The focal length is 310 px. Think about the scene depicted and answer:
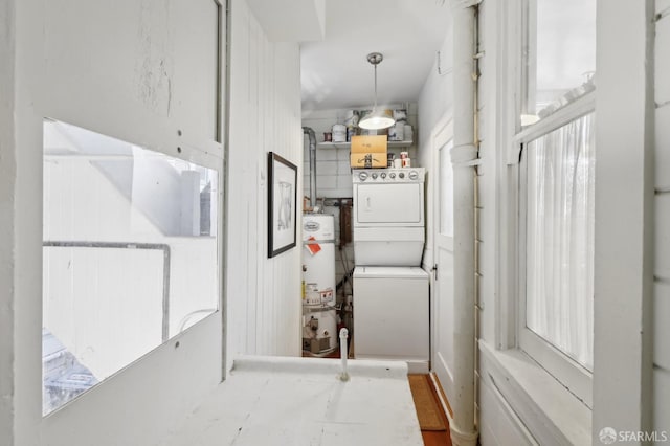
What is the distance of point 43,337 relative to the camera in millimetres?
485

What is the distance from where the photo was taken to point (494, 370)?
3.92 ft

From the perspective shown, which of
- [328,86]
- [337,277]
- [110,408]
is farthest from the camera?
[337,277]

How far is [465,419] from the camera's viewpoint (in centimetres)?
141

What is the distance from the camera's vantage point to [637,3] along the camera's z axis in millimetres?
534

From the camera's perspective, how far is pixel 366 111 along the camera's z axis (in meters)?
3.46

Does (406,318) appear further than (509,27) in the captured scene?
Yes

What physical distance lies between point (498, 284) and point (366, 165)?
6.33 ft

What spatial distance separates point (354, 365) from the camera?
3.59ft

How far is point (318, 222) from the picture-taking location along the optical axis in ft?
9.52

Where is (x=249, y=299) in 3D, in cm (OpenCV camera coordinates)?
(-36, 33, 133)

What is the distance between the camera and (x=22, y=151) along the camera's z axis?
17.4 inches

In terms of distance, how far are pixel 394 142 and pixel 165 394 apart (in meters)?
2.94

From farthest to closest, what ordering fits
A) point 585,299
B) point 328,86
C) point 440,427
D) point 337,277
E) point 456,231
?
point 337,277
point 328,86
point 440,427
point 456,231
point 585,299

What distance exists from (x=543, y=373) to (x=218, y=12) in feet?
5.17

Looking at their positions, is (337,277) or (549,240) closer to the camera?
(549,240)

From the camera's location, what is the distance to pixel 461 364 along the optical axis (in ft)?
4.71

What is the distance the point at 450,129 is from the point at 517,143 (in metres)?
0.98

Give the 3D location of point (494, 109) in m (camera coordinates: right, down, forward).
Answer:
(0.63, -0.45, 1.23)

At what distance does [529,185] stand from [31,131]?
4.36 ft

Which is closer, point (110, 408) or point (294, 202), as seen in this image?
point (110, 408)

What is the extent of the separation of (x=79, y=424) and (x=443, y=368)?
2.24 metres

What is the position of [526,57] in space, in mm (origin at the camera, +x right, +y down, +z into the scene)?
(695, -603, 1135)
